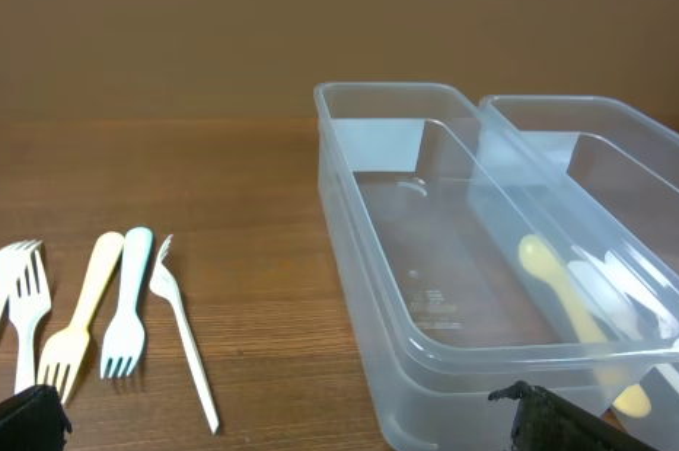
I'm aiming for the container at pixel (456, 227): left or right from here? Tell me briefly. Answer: Hmm, right.
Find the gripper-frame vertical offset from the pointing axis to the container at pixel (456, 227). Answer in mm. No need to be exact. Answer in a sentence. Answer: The up/down move of the end effector in its own frame that lines it up with the container at pixel (456, 227) is 103 millimetres down.
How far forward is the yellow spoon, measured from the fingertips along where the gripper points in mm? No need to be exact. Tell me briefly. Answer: The yellow spoon: 219 millimetres.
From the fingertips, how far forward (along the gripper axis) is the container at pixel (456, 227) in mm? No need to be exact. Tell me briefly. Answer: 315 millimetres along the approach axis.
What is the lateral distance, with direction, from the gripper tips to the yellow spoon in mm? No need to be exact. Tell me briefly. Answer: 175 millimetres right, more or less.
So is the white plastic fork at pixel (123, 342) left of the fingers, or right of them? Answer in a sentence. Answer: That's left.
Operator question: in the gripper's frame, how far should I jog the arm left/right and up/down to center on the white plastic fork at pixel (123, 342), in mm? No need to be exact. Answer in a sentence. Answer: It's 106 millimetres left and 117 millimetres down in the gripper's frame.
